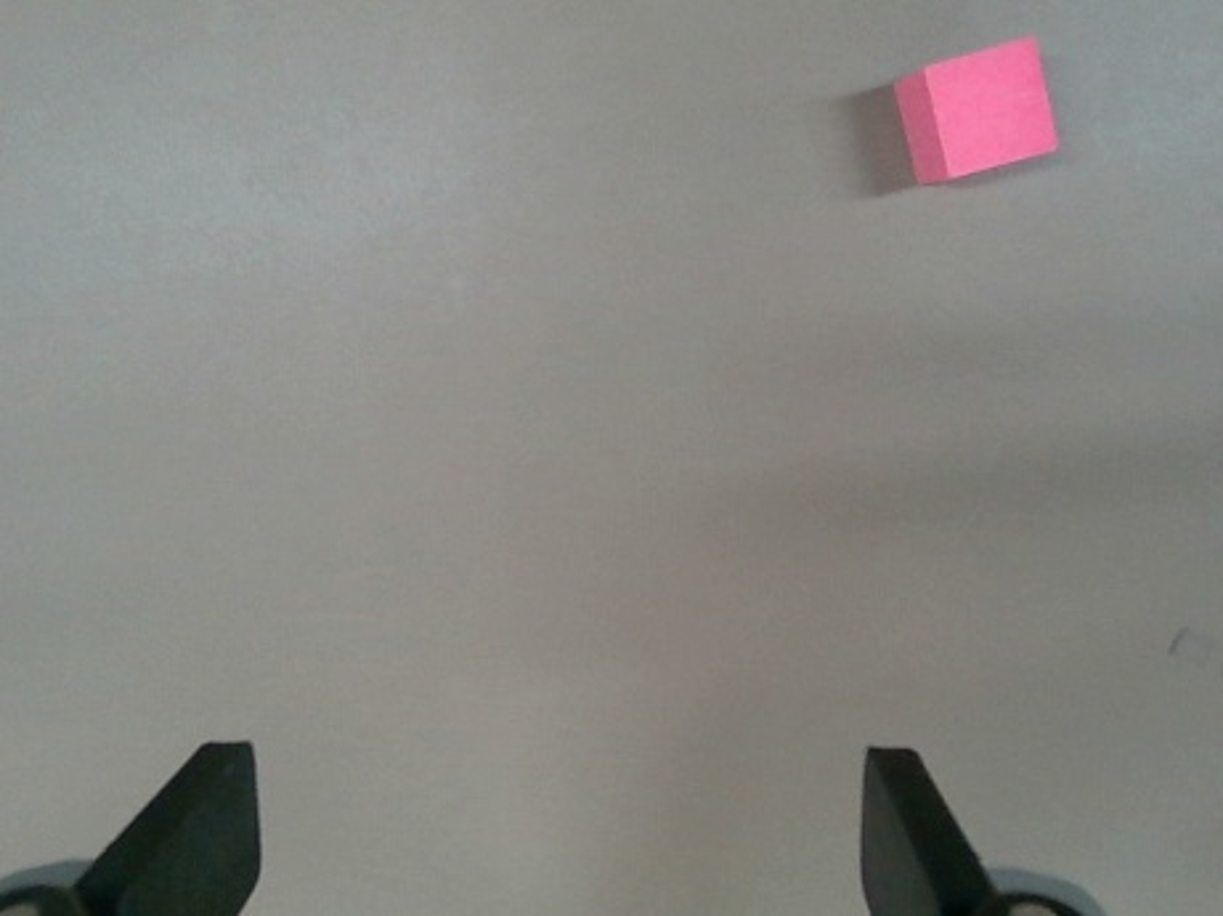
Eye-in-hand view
**How wide is the red cube, for grasping purposes (cm)? Number only.**
7.3

**the depth at the red cube (cm)? Number only.**
52.6

